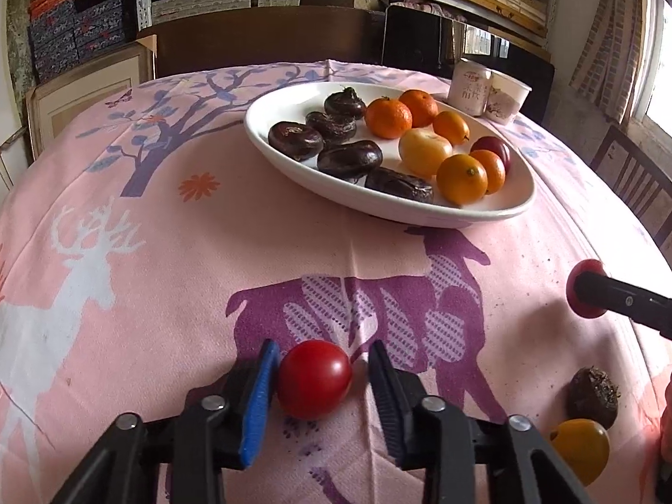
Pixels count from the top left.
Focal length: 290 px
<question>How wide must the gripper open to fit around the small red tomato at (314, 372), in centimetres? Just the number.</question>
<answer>2.7</answer>
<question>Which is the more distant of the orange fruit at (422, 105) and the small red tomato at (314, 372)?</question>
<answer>orange fruit</answer>
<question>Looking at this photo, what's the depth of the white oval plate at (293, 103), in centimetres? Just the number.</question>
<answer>25.8</answer>
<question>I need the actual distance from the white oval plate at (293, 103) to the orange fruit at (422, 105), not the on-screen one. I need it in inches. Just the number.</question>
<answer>5.3</answer>
